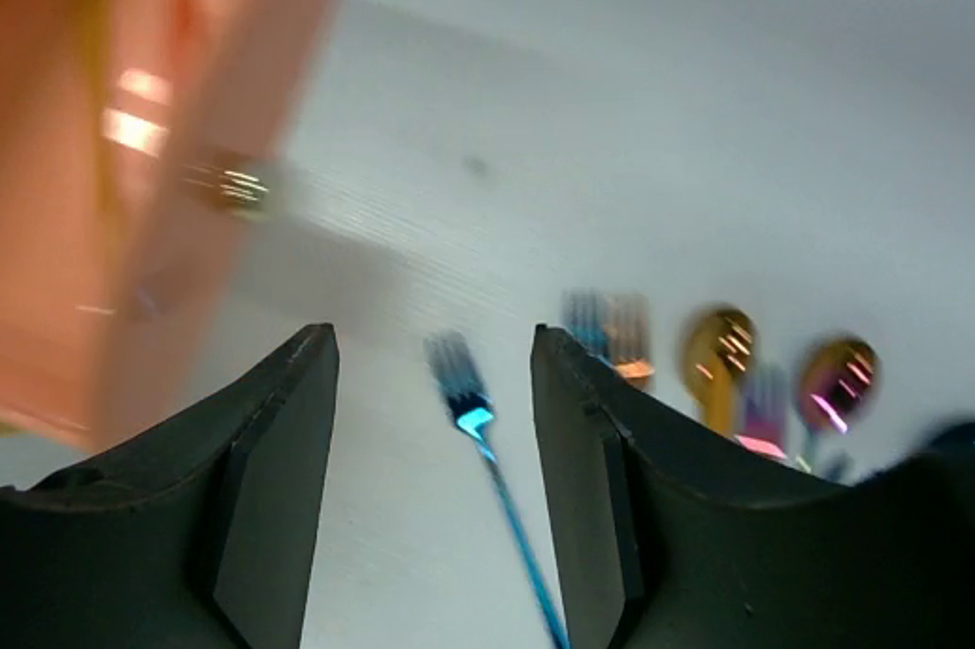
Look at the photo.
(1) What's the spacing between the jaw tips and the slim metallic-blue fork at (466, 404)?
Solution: 0.275 meters
